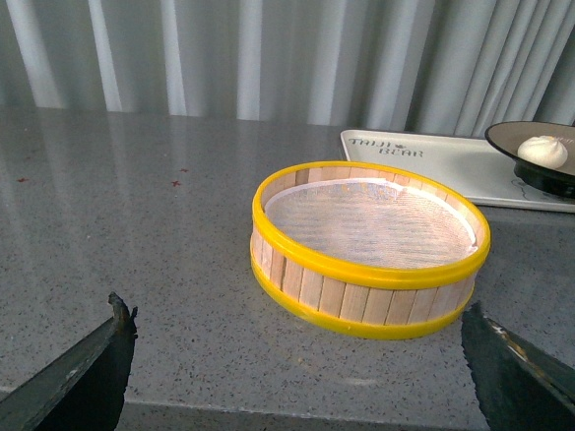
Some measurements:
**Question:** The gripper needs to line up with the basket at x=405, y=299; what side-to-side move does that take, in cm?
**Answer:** Something like 10 cm right.

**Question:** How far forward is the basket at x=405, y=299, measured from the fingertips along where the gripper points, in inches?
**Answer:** 6 in ahead.

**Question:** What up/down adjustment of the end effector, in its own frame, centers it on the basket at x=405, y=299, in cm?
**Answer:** Go 11 cm down.

